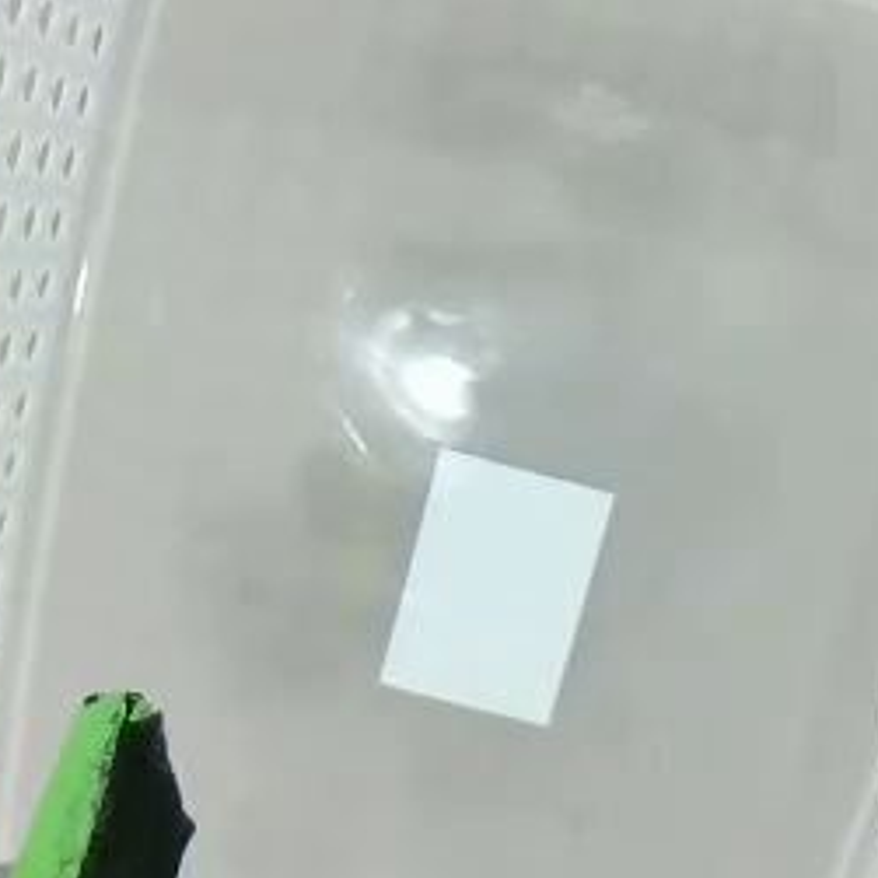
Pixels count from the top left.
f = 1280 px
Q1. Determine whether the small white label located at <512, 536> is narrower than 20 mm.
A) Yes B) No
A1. B

